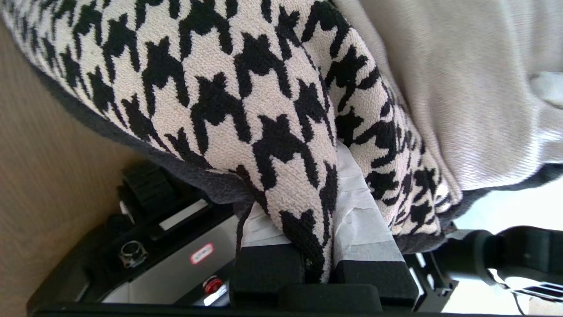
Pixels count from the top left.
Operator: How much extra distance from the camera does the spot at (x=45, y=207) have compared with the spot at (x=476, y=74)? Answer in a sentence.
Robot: Along the optical axis, the spot at (x=45, y=207) is offset behind the spot at (x=476, y=74) by 11.6 in.
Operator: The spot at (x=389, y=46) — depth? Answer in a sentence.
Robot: The estimated depth of the spot at (x=389, y=46) from the camera is 6.9 in.
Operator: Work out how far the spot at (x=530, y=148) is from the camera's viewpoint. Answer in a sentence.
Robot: The spot at (x=530, y=148) lies at roughly 6.3 in from the camera.
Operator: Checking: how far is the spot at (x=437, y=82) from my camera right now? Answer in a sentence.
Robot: The z-distance from the camera to the spot at (x=437, y=82) is 6.6 in.
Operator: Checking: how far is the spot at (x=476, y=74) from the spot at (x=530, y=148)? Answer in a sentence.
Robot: In the real scene, the spot at (x=476, y=74) and the spot at (x=530, y=148) are separated by 2.0 in, point to point.
